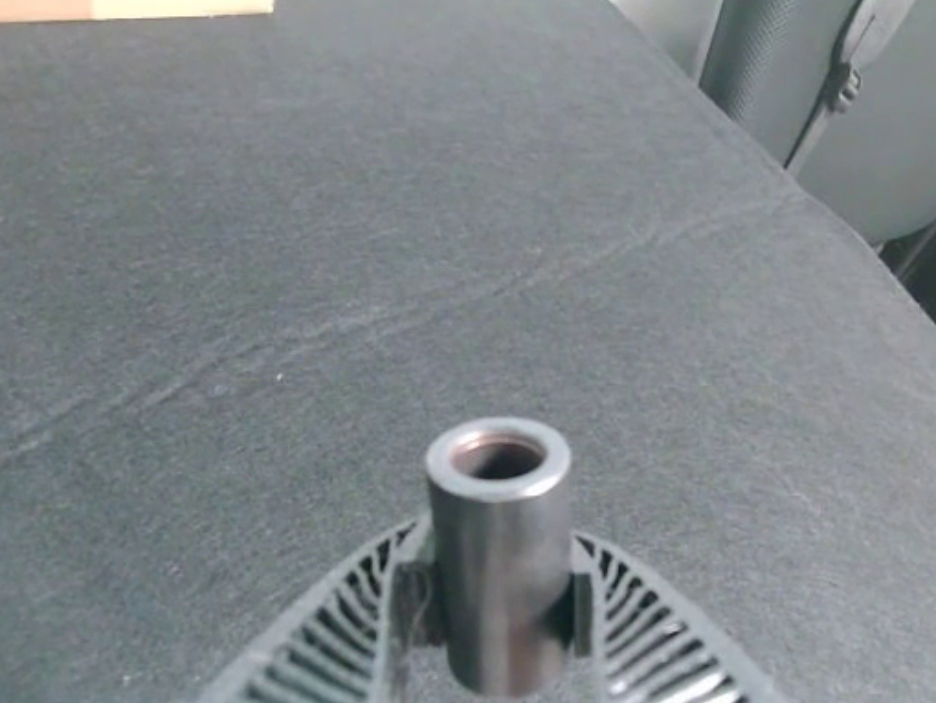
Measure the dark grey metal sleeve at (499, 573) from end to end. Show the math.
True size ≈ 4.4 cm
Endpoints: (499, 417), (499, 696)
Apparent size = 696 - 417 = 279 px
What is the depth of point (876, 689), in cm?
29.1
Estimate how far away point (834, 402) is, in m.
0.38
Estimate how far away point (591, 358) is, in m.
0.34
